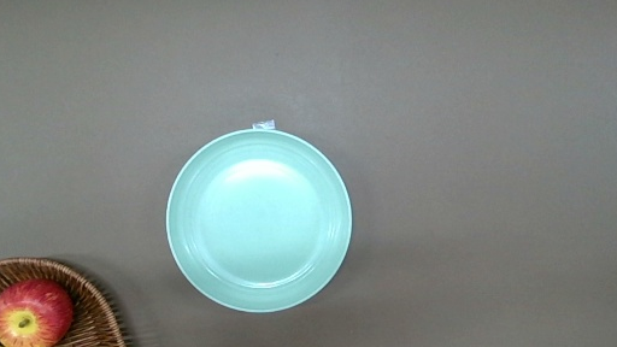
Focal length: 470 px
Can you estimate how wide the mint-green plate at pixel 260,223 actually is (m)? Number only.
0.197

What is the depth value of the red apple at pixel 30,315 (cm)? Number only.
46.2

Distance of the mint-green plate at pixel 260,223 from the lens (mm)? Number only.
517

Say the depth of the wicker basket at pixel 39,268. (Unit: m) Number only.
0.498

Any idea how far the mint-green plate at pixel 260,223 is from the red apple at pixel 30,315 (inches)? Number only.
9.9

